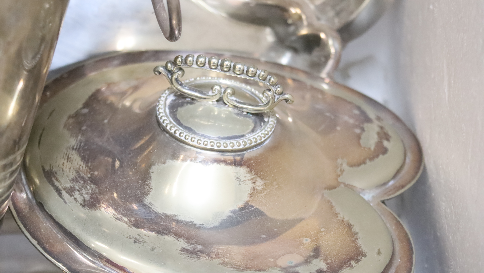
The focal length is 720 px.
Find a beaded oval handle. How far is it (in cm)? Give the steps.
Location: (226, 92)
Endpoints: (155, 67), (292, 98)
Size in pixels = √((292 - 155)² + (98 - 67)²) = 140 px
Actual size ≈ 7.9 cm
Distance from the camera = focal length × actual size / size in pixels = 720 × 7.9 / 140 = 40.6 cm
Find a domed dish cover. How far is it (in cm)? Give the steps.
Location: (215, 194)
Endpoints: (24, 161), (402, 226)
Size in pixels = √((402 - 24)² + (226 - 161)²) = 384 px
Actual size ≈ 20.4 cm
Distance from the camera = focal length × actual size / size in pixels = 720 × 20.4 / 384 = 38.2 cm
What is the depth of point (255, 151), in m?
0.402
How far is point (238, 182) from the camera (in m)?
0.388
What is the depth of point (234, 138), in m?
0.397
